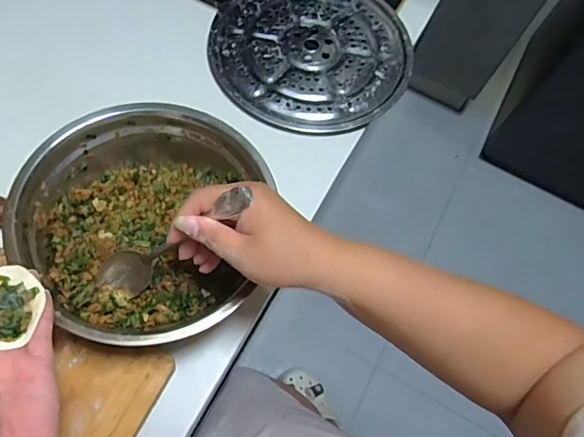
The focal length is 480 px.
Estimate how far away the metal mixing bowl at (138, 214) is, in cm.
44.8
